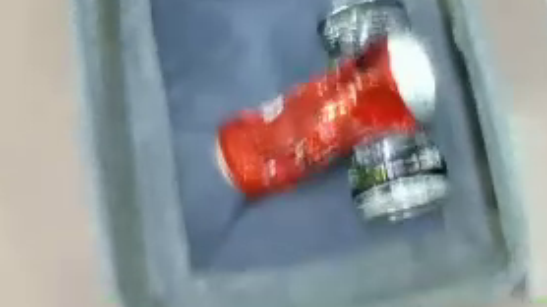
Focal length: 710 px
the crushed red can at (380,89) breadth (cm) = 4.4
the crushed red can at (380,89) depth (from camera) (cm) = 38.5
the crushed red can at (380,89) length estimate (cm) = 13.2
